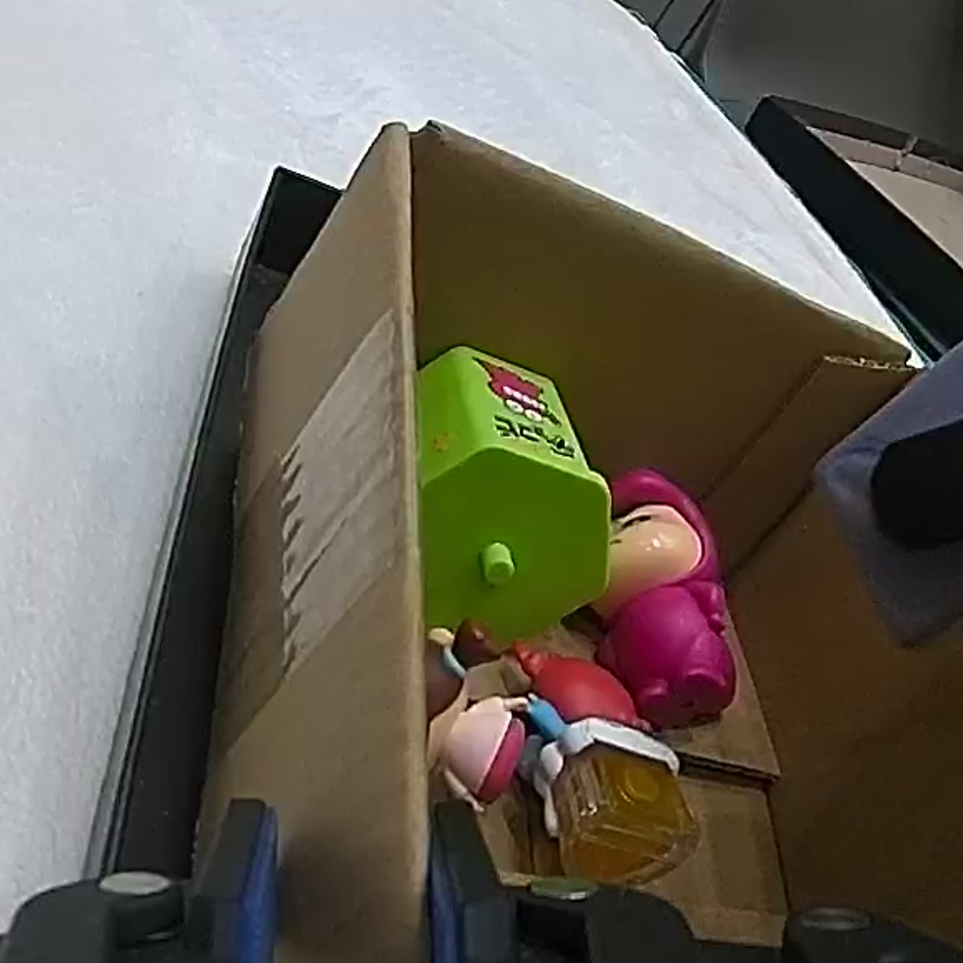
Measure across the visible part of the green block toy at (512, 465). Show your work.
Real size ≈ 6.2 cm
Edges: (510, 364), (517, 637)
Apparent size = √((517 - 510)² + (637 - 364)²) = 273 px
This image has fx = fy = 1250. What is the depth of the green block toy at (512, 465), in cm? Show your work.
Depth = focal length · real size / apparent size = 1250 · 6.2 / 273 = 28.4 cm
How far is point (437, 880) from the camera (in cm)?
11.8
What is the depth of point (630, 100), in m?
0.598
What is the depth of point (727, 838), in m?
0.284
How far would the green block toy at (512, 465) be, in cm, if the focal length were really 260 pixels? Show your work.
Depth = focal length · real size / apparent size = 260 · 6.2 / 273 = 5.9 cm
